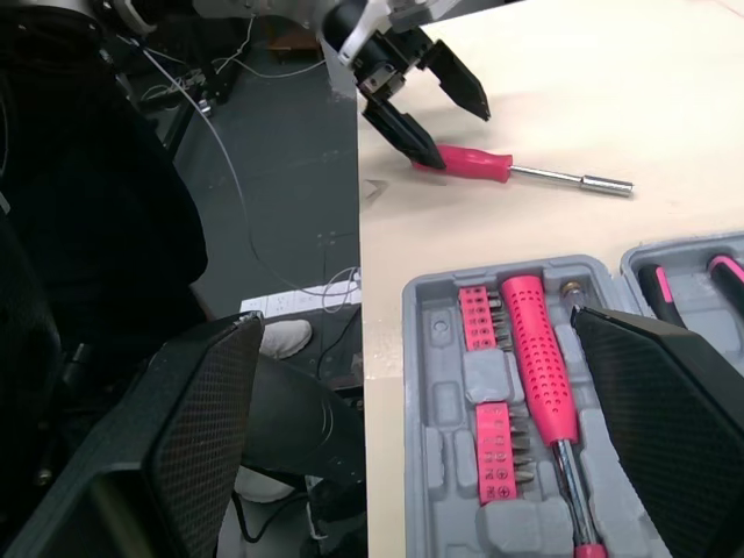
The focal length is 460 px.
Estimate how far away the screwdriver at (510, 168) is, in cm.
34.0
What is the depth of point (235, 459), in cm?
8.3
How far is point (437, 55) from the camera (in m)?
0.365
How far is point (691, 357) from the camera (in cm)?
6.8
